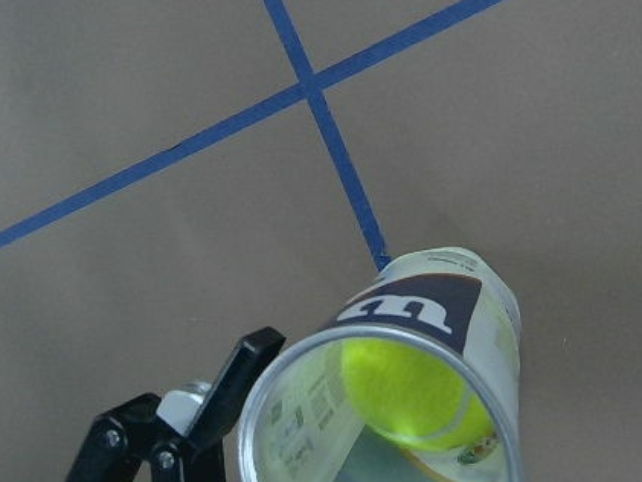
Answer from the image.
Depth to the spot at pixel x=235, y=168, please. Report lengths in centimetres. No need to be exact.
About 42 centimetres
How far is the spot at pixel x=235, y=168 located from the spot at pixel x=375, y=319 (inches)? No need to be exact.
About 9 inches
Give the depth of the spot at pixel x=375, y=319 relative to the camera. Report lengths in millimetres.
About 208 millimetres
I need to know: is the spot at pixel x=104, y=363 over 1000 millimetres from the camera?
No
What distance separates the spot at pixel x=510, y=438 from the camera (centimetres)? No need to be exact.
About 19 centimetres
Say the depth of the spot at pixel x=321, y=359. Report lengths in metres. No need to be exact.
About 0.22 metres
